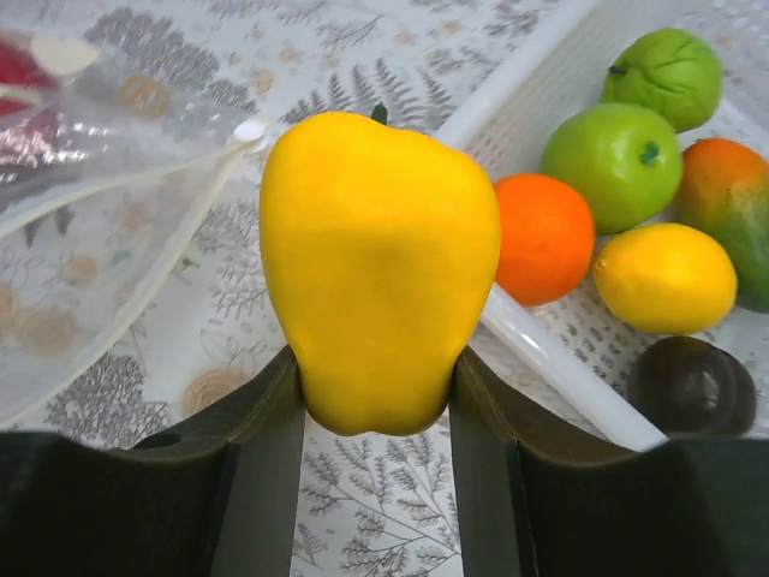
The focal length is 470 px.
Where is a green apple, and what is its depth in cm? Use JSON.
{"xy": [615, 153], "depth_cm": 26.6}
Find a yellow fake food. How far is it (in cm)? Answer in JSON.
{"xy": [380, 216], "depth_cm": 10.3}
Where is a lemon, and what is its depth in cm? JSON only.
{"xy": [666, 279], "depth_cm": 25.5}
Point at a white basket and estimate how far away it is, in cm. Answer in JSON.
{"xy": [550, 78], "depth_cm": 28.4}
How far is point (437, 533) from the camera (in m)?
0.272
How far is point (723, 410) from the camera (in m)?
0.239
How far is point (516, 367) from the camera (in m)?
0.299
